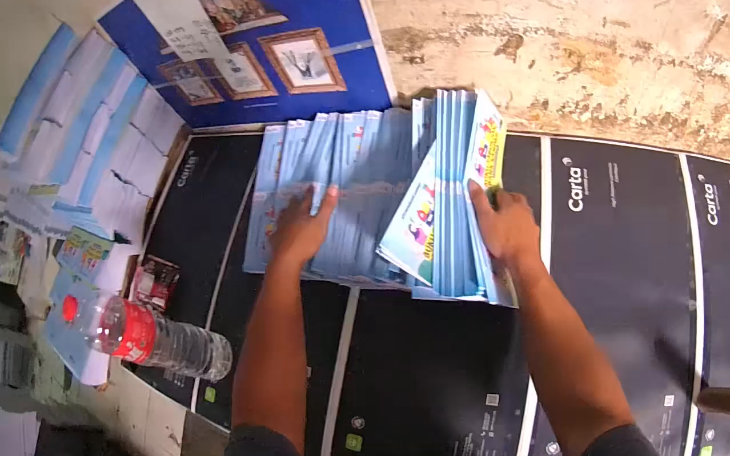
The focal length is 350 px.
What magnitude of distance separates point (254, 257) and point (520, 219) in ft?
1.454

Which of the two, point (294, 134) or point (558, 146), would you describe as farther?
point (294, 134)

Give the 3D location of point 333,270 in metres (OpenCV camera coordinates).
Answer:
(-0.047, 0.063, 0.519)

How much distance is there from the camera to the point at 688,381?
12.57 inches

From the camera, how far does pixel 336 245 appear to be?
1.756 feet

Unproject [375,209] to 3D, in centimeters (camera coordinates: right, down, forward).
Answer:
(1.6, -2.8, 53.8)

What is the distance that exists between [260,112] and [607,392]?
77.0 cm

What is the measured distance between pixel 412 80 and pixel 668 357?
60.8 centimetres

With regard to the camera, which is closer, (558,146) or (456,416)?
(456,416)

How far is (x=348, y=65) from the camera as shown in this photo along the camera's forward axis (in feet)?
1.785

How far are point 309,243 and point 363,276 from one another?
3.65 inches

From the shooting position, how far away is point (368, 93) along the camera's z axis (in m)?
0.593

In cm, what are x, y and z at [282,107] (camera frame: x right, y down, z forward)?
(-17.4, -24.4, 68.2)

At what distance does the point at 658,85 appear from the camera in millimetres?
367

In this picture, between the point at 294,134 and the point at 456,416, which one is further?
the point at 294,134

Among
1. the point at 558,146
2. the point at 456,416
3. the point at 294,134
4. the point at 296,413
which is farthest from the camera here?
the point at 294,134

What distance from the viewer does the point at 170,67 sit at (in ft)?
2.031

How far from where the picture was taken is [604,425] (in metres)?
0.229

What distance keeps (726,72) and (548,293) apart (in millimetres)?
456

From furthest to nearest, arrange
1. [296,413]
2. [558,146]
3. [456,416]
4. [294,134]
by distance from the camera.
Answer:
[294,134] → [558,146] → [456,416] → [296,413]

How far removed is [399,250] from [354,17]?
0.337 meters

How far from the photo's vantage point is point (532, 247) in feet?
1.298

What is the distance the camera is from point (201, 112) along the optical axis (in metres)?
0.753
